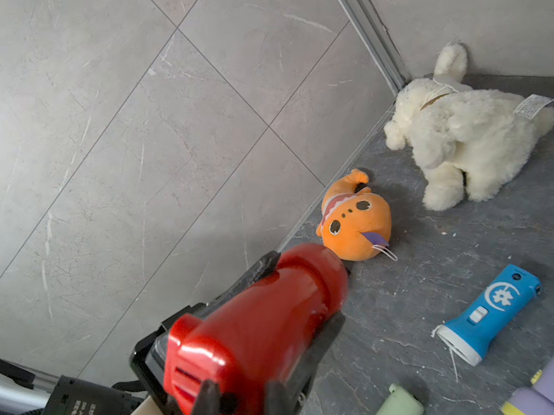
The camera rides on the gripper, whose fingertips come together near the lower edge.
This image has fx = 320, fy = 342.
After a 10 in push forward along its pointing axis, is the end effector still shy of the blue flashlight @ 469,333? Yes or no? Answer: No.
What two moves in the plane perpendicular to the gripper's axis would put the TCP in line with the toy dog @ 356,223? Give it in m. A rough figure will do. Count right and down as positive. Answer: [0.17, 0.14]
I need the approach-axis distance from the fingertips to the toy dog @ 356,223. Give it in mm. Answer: 374
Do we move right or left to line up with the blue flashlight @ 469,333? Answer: right
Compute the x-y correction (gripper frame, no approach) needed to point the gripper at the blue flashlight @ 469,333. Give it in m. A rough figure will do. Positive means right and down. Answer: [0.25, 0.18]
